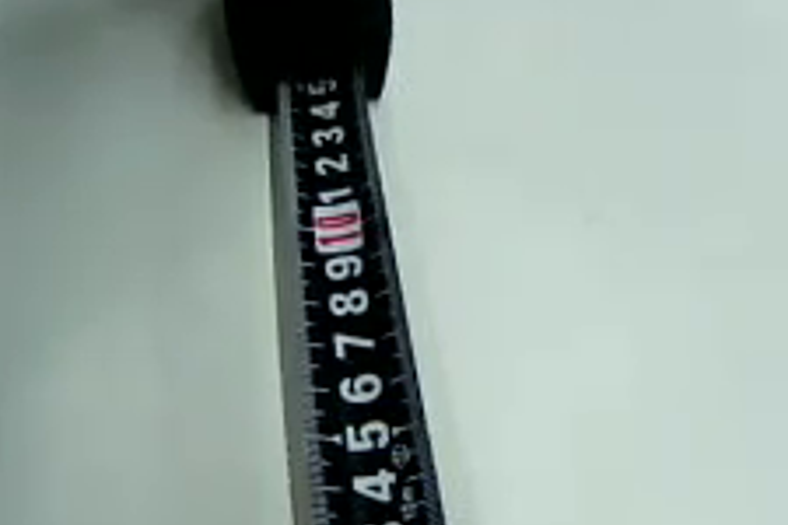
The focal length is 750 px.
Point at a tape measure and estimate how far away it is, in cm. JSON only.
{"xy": [365, 481], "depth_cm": 13.2}
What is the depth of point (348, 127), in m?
0.181
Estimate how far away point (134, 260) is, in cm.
17.5
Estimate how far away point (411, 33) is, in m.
0.223
